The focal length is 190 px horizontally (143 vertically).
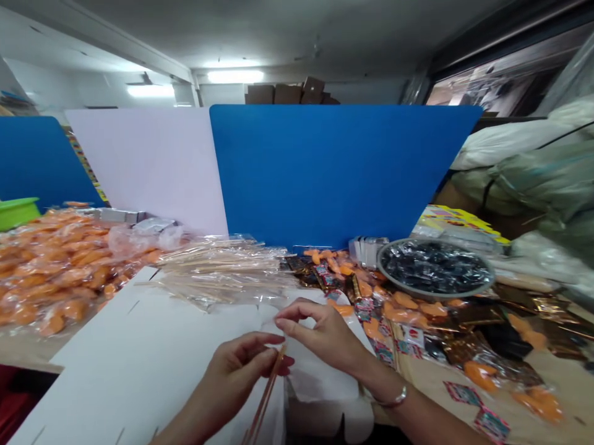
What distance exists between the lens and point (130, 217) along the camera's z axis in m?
0.63

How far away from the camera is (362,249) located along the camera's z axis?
0.61 m

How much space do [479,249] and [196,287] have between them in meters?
1.00

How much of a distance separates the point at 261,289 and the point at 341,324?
1.001 ft

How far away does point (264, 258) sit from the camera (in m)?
0.60

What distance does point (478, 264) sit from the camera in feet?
1.78

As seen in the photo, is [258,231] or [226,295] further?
[258,231]

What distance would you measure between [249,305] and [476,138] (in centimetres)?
163.6

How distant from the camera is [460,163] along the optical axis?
1303 millimetres

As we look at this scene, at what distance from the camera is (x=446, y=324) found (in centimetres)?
50.8

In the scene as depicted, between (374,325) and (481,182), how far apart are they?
1298 mm

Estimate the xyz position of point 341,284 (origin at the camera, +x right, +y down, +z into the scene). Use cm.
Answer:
(12.5, 23.9, 58.1)

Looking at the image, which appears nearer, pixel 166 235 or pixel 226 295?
pixel 226 295

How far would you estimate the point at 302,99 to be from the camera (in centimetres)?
330.2

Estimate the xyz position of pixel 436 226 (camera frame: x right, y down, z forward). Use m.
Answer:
(0.649, 0.022, 0.999)

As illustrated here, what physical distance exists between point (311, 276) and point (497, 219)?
146.8 cm

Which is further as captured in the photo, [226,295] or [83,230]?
[83,230]

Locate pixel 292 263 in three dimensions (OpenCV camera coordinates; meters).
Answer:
(-0.017, 0.183, 0.659)

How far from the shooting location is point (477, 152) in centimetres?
118.2

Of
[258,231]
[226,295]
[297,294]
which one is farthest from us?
[258,231]

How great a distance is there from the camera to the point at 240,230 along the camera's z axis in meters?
0.65

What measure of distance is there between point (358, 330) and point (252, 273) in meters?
0.31

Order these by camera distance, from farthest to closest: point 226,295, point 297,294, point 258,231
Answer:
point 258,231, point 297,294, point 226,295
